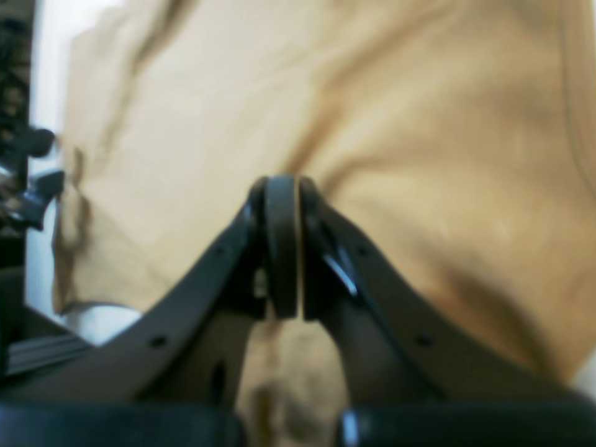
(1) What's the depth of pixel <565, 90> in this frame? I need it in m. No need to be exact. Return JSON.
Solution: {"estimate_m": 0.12}
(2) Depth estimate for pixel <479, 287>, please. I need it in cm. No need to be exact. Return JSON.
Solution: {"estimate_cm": 13}
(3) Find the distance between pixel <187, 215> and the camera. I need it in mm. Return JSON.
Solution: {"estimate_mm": 269}
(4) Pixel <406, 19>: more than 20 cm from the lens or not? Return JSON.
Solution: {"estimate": false}
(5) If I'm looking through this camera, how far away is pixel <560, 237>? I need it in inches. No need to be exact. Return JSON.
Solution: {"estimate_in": 5}
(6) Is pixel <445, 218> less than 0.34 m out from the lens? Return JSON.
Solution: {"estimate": true}
